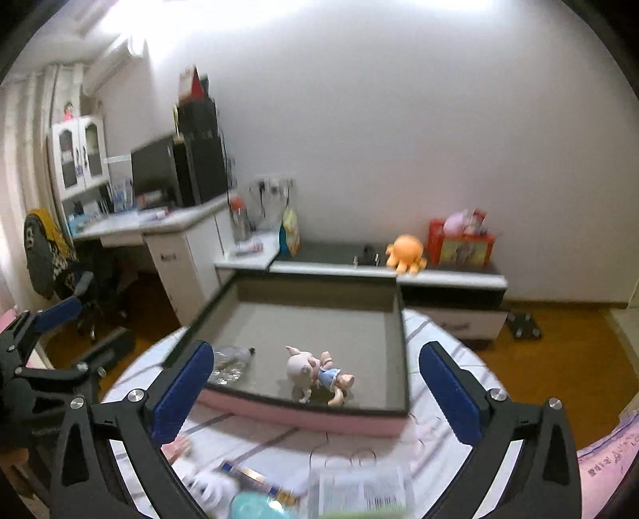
Give a pixel on a low cabinet, and its distance along the optical axis in inches.
(439, 279), 38.3 inches
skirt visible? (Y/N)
N.
